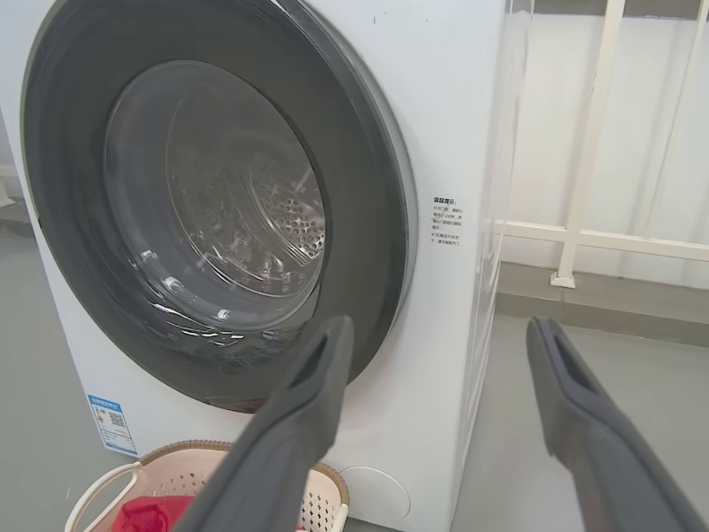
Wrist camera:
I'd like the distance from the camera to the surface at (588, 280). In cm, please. approx. 125.5 centimeters
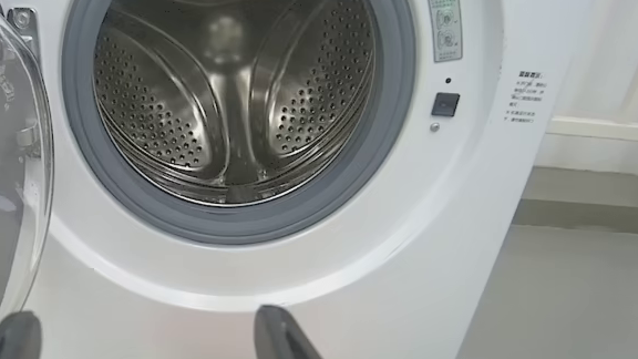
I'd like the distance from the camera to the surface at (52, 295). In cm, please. approx. 55.5 centimeters
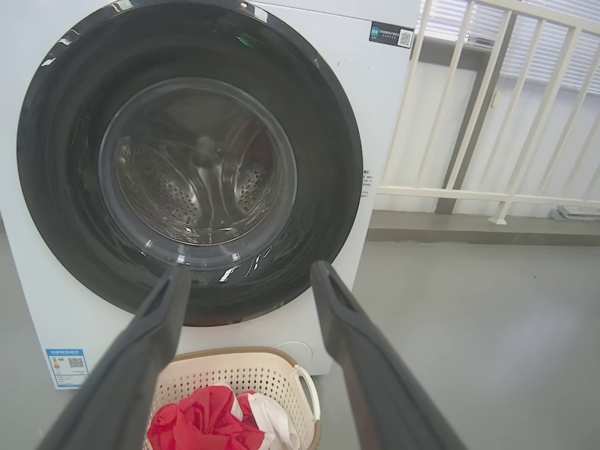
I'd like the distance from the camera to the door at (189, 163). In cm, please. approx. 47.0 centimeters
